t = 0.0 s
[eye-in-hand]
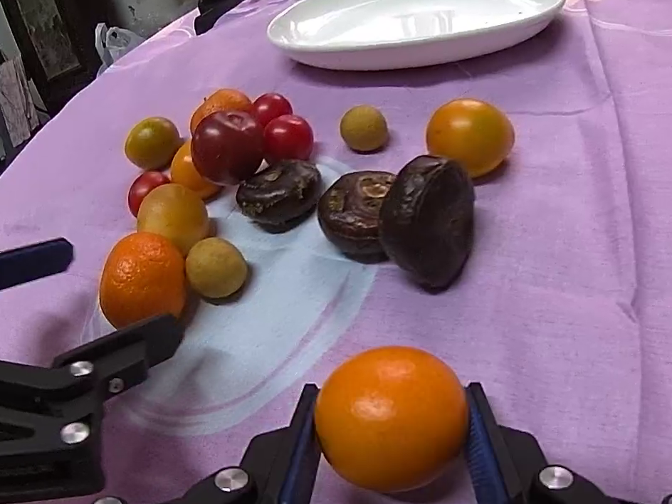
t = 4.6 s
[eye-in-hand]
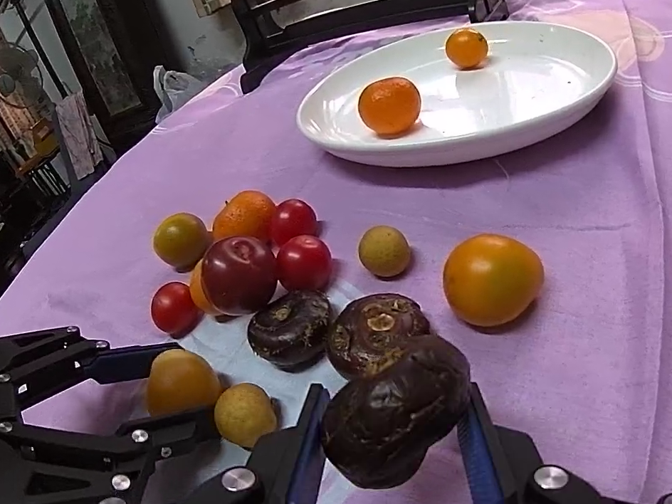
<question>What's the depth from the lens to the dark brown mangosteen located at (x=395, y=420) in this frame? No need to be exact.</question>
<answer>About 100 millimeters from the camera.</answer>
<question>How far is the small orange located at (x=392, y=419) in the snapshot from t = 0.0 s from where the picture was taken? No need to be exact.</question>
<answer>About 94 millimeters.</answer>
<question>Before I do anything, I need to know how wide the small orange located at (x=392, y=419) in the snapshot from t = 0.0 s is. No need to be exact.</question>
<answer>Something like 37 millimeters.</answer>
